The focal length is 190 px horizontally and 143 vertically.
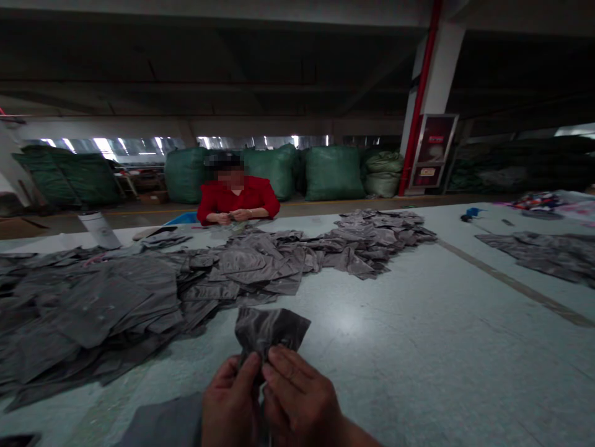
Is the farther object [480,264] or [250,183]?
[250,183]

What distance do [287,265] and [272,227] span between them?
467 mm

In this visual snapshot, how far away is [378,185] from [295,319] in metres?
5.332

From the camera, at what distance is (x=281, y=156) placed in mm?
4423

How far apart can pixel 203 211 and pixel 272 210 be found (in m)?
0.387

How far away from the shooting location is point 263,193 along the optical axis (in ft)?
3.960

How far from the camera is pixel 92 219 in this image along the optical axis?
36.29 inches

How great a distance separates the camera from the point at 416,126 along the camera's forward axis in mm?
3892

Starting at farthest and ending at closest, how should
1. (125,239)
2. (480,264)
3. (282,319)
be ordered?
1. (125,239)
2. (480,264)
3. (282,319)

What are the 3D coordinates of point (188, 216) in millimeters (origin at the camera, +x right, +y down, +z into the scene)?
(-1117, -98, 2078)

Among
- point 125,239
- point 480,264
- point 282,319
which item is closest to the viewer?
point 282,319

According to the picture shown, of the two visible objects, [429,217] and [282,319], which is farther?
[429,217]

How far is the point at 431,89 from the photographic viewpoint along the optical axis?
3.336m

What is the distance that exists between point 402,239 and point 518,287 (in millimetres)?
359

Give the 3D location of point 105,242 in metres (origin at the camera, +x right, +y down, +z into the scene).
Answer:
(-0.898, 0.118, 0.991)

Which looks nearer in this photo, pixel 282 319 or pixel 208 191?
pixel 282 319

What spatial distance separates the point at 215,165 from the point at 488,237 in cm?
151.6

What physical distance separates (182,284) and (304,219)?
796 millimetres

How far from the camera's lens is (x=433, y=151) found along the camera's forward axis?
441.7cm

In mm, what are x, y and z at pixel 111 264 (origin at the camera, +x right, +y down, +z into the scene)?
(-472, 136, 541)

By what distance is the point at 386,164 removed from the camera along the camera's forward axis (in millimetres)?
4551

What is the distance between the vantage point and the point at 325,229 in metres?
1.035

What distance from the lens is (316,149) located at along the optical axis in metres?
4.689
